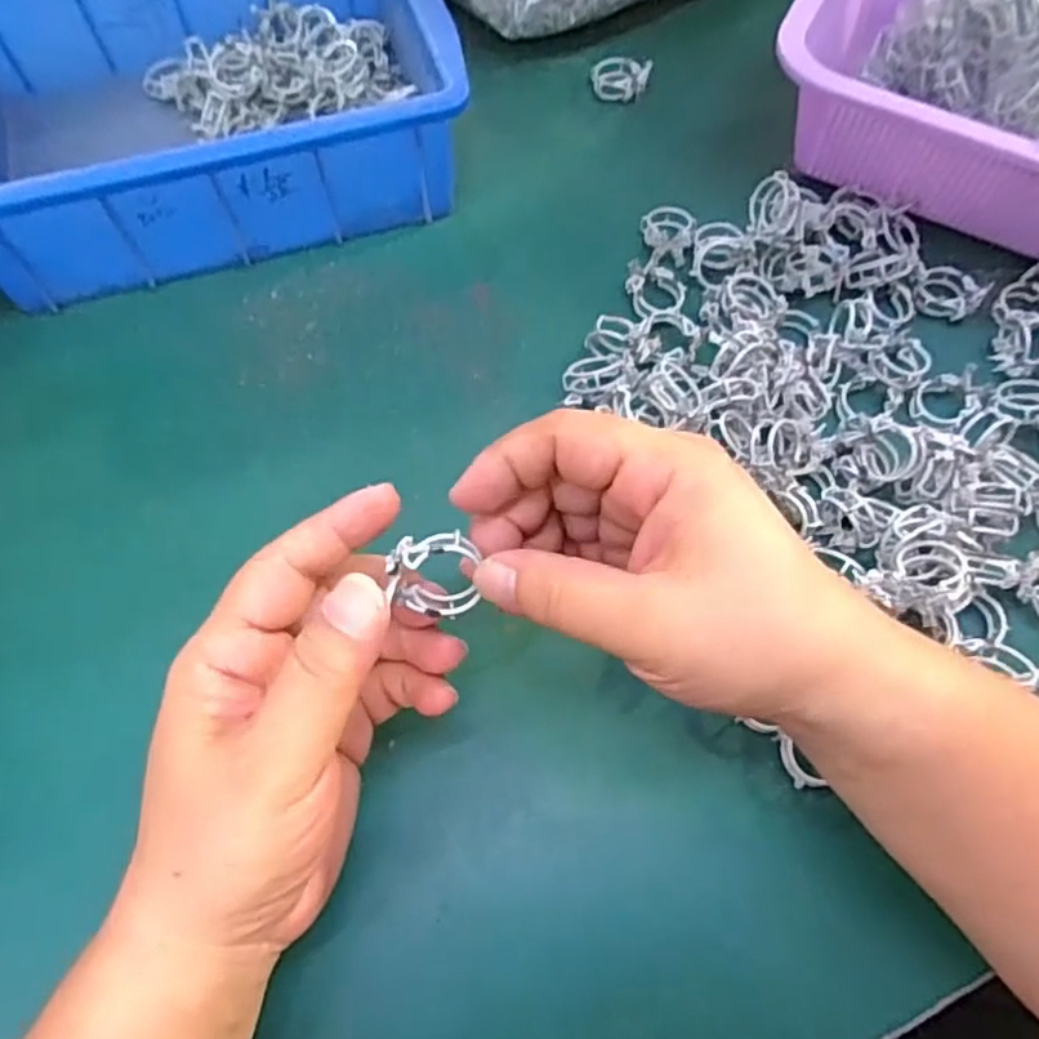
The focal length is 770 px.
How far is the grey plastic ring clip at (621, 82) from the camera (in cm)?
44.4
